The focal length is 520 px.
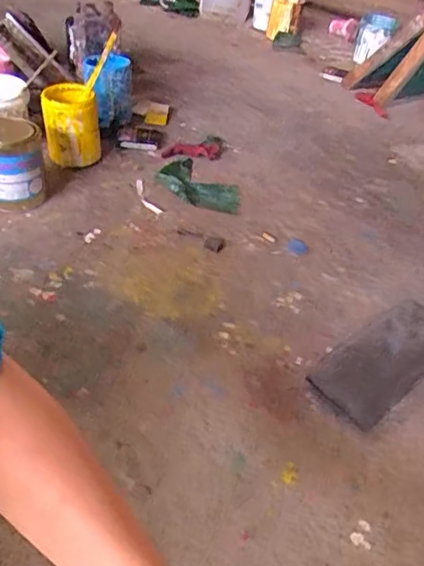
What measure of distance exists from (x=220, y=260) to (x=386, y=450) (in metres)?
0.39

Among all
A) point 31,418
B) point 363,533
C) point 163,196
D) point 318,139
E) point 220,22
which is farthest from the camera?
point 220,22

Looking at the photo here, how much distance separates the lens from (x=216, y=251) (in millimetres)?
875

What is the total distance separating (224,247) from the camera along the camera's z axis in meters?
0.89

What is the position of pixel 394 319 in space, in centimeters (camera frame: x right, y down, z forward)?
(26.3, 5.3, 76.1)

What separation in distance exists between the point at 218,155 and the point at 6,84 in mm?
441

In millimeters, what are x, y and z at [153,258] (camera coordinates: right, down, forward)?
(-95, -40, 853)

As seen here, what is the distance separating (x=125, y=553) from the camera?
0.942ft

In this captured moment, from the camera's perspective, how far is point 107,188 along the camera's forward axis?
985 mm

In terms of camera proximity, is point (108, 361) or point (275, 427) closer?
point (275, 427)

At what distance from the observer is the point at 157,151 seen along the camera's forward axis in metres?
1.12

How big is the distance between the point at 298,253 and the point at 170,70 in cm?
86.1

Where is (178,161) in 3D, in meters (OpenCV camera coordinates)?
(-0.069, -0.252, 1.084)

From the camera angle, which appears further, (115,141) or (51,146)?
(115,141)

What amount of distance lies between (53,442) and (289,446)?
1.224 ft

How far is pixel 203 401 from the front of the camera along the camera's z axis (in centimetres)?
65.2

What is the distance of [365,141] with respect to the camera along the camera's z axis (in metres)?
1.28

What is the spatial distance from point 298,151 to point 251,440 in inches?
31.15

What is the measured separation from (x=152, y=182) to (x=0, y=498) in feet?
2.56

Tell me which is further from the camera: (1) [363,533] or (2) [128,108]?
(2) [128,108]

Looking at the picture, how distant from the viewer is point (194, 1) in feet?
6.69

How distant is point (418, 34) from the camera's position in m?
1.33

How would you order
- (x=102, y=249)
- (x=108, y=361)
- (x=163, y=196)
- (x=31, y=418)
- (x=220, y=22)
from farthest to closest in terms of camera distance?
(x=220, y=22) > (x=163, y=196) > (x=102, y=249) > (x=108, y=361) > (x=31, y=418)
